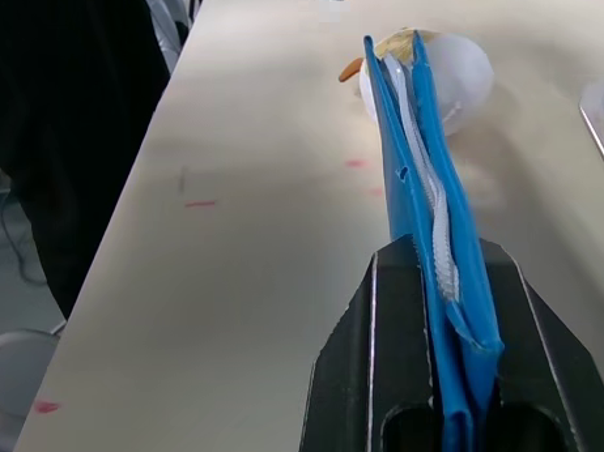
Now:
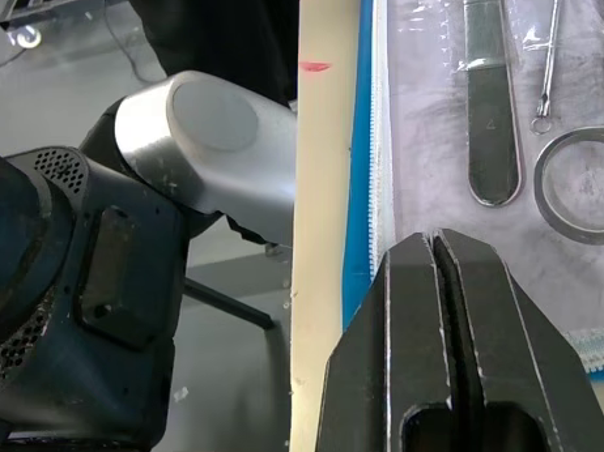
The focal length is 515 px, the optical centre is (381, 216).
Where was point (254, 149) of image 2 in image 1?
hidden
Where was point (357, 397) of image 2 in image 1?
on the gripper
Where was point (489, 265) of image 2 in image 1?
on the gripper
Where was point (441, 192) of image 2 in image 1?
out of view
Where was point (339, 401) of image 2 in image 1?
on the gripper
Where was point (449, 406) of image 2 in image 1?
on the gripper
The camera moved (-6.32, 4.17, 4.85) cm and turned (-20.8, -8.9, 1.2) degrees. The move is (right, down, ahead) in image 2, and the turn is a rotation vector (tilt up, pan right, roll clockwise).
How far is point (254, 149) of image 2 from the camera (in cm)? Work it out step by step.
Same point in image 1: hidden, so can't triangulate
Depth by eye ≈ 31.9 cm
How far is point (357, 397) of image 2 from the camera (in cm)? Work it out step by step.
Same point in image 1: it moves with the camera, so can't triangulate
Depth by eye ≈ 5.9 cm
